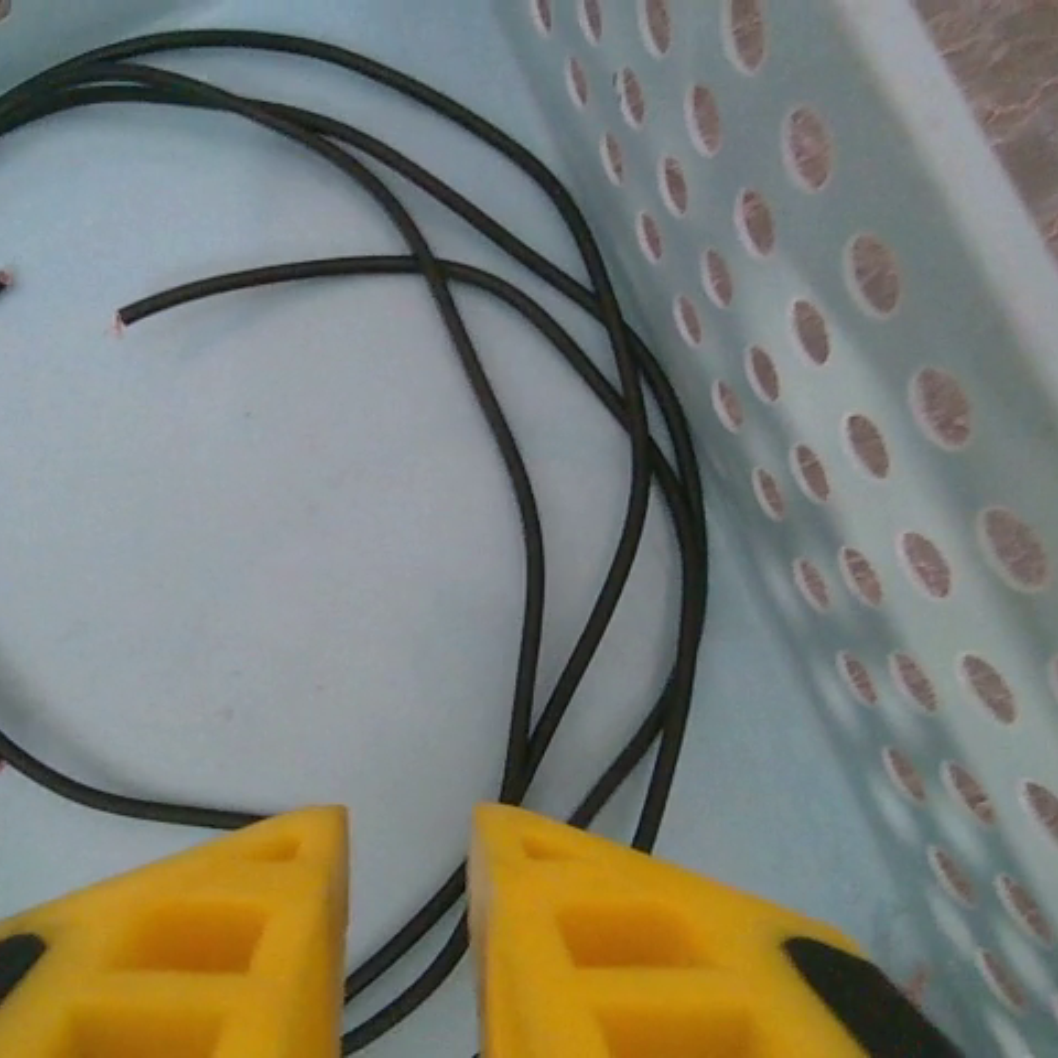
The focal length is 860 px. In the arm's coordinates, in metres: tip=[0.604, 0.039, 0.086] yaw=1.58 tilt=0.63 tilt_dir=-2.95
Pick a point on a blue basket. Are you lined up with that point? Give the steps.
Blue basket: pixel (845, 444)
Going straight down, the gripper lands at: (457, 777)
Error right in the image: about 0.051 m
Error up in the image: about 0.047 m
Image right, in the arm's axes = (cos(yaw), sin(yaw)) = (cos(1.58), sin(1.58)) = (-0.009, 1.000)
Image up, in the arm's axes = (-sin(yaw), cos(yaw)) = (-1.000, -0.009)
Move = error right * image right + error up * image up = 0.051 * (-0.009, 1.000) + 0.047 * (-1.000, -0.009) = (-0.047, 0.051) m
New position = tip + move = (0.604, 0.039) + (-0.047, 0.051) = (0.557, 0.090) m
Length of the move = sqrt((-0.047)^2 + 0.051^2) = 0.069 m
Lined up (within 0.02 m)? 0.069 >= 0.02, so no
